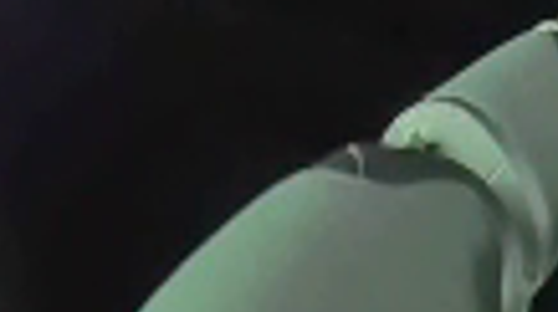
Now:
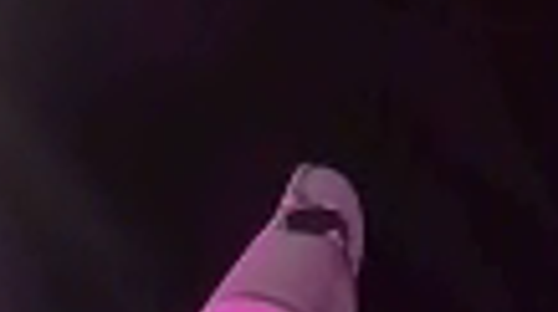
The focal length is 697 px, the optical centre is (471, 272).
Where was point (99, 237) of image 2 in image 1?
out of view
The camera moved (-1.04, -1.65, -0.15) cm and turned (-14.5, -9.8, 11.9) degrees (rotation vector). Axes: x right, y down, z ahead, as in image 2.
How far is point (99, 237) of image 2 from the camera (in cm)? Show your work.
Match in image 1: out of view, so can't triangulate
Depth by eye ≈ 87.5 cm
